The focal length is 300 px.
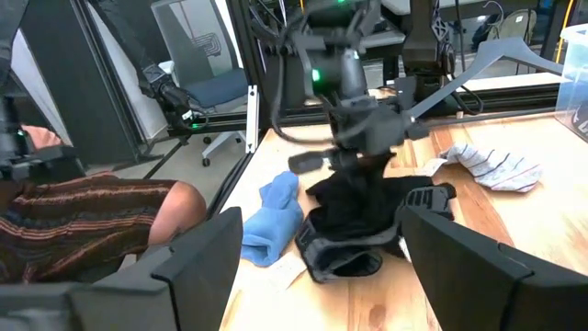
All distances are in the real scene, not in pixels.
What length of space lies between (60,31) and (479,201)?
2.721 metres

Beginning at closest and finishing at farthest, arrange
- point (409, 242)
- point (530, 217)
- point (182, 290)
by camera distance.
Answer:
point (182, 290) < point (409, 242) < point (530, 217)

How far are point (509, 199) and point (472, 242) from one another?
397 mm

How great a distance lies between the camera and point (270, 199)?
1.467 feet

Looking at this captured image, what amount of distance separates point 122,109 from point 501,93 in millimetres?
2638

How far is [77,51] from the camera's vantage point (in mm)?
2123

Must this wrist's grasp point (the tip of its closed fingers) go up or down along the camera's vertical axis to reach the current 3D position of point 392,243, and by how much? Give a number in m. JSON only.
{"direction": "down", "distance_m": 0.067}

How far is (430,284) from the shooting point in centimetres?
8.8

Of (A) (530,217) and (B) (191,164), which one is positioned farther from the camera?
(B) (191,164)

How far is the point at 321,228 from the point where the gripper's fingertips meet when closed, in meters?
0.265

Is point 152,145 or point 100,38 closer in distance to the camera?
point 100,38

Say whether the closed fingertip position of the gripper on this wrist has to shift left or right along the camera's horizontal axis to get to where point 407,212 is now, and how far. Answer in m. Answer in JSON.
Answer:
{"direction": "right", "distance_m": 0.026}

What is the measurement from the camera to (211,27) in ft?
7.263

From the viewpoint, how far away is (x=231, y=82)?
2247mm

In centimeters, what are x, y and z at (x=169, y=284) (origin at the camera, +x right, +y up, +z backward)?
(-2.5, -2.3, -5.6)

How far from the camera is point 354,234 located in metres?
0.340

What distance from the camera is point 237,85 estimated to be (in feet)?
7.202

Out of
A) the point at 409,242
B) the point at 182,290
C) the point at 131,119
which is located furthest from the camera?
the point at 131,119

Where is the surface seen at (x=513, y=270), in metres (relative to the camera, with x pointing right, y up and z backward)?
(0.044, -0.022, -0.060)

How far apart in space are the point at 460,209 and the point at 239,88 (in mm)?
2012

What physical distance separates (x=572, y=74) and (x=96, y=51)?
2642 mm

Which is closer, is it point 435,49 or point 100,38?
point 435,49

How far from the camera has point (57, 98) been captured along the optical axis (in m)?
2.306

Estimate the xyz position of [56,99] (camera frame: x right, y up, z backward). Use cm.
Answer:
(-191.6, 52.1, -231.0)

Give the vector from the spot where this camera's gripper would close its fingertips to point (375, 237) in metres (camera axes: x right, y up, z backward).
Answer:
(0.075, -0.062, -0.225)

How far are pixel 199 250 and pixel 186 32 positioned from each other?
2.512 metres

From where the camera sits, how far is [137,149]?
264.7cm
